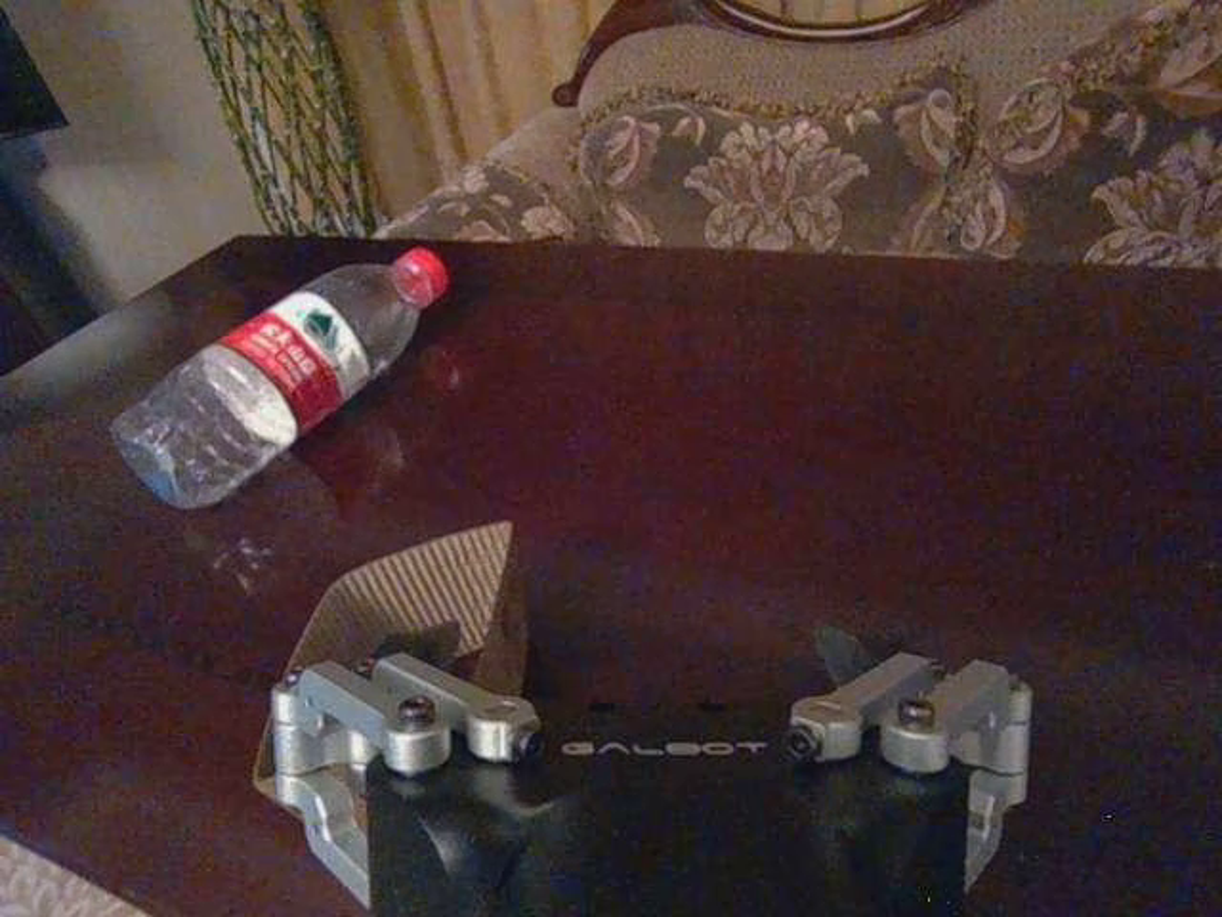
To fit around the bottle, the fingers should spread 6.0 centimeters.
The estimate for the length of the bottle is 21.1 centimeters.
Of the red cap and the bottle, the more distant from the viewpoint is the red cap.
